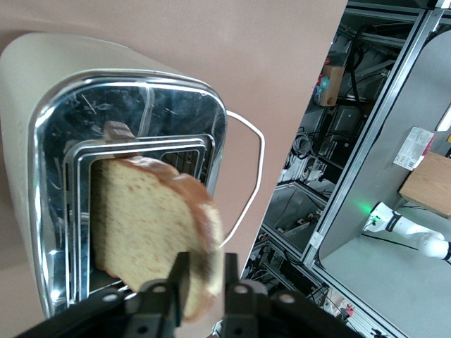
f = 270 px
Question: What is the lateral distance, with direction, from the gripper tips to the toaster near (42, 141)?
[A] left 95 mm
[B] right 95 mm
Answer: [A]

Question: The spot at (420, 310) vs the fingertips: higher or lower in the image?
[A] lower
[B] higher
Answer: [A]

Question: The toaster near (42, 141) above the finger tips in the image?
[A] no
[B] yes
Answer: [B]

